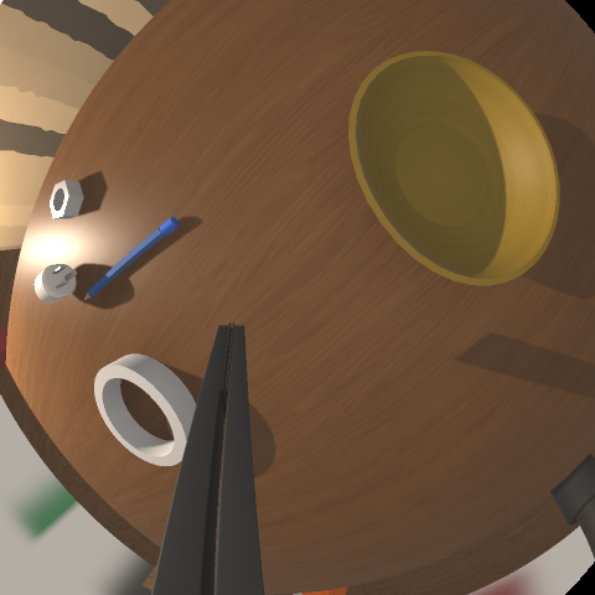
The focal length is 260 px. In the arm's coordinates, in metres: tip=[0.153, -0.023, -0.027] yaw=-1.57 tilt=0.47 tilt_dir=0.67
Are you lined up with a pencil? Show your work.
Pencil: at (134, 255)
Going straight down, the gripper lands at: (261, 314)
Offset right in the image ≈ -0.090 m
Offset up in the image ≈ 0.034 m
Image right, in the arm's axes = (cos(yaw), sin(yaw)) = (cos(-1.57), sin(-1.57)) = (0.001, -1.000)
Image up, in the arm's axes = (-sin(yaw), cos(yaw)) = (1.000, 0.001)
Move = offset right × image right + offset up × image up = -0.090 × (0.001, -1.000) + 0.034 × (1.000, 0.001) = (0.034, 0.090) m
Goal = tip + move = (0.153, -0.023) + (0.034, 0.090) = (0.187, 0.067) m
Distance to move = √(0.034² + 0.090²) = 0.096 m
Lined up (within 0.02 m)? 0.096 ≥ 0.02, so no
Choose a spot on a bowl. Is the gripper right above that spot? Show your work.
Bowl: at (455, 166)
Going straight down, the gripper lands at: (261, 314)
Offset right in the image ≈ 0.111 m
Offset up in the image ≈ 0.091 m
Image right, in the arm's axes = (cos(yaw), sin(yaw)) = (cos(-1.57), sin(-1.57)) = (0.001, -1.000)
Image up, in the arm's axes = (-sin(yaw), cos(yaw)) = (1.000, 0.001)
Move = offset right × image right + offset up × image up = 0.111 × (0.001, -1.000) + 0.091 × (1.000, 0.001) = (0.091, -0.111) m
Goal = tip + move = (0.153, -0.023) + (0.091, -0.111) = (0.244, -0.134) m
Distance to move = √(0.091² + (-0.111)²) = 0.144 m
Lined up (within 0.02 m)? 0.144 ≥ 0.02, so no
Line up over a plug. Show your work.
Plug: at (51, 283)
Going straight down, the gripper lands at: (261, 314)
Offset right in the image ≈ -0.175 m
Offset up in the image ≈ 0.016 m
Image right, in the arm's axes = (cos(yaw), sin(yaw)) = (cos(-1.57), sin(-1.57)) = (0.001, -1.000)
Image up, in the arm's axes = (-sin(yaw), cos(yaw)) = (1.000, 0.001)
Move = offset right × image right + offset up × image up = -0.175 × (0.001, -1.000) + 0.016 × (1.000, 0.001) = (0.016, 0.175) m
Goal = tip + move = (0.153, -0.023) + (0.016, 0.175) = (0.169, 0.152) m
Distance to move = √(0.016² + 0.175²) = 0.176 m
Lined up to begin with (within 0.02 m)? 0.176 ≥ 0.02, so no
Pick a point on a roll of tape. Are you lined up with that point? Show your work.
Roll of tape: at (161, 392)
Going straight down, the gripper lands at: (261, 314)
Offset right in the image ≈ -0.063 m
Offset up in the image ≈ -0.056 m
Image right, in the arm's axes = (cos(yaw), sin(yaw)) = (cos(-1.57), sin(-1.57)) = (0.001, -1.000)
Image up, in the arm's axes = (-sin(yaw), cos(yaw)) = (1.000, 0.001)
Move = offset right × image right + offset up × image up = -0.063 × (0.001, -1.000) + (-0.056) × (1.000, 0.001) = (-0.056, 0.063) m
Goal = tip + move = (0.153, -0.023) + (-0.056, 0.063) = (0.097, 0.040) m
Distance to move = √((-0.056)² + 0.063²) = 0.084 m
Lined up (within 0.02 m)? 0.084 ≥ 0.02, so no
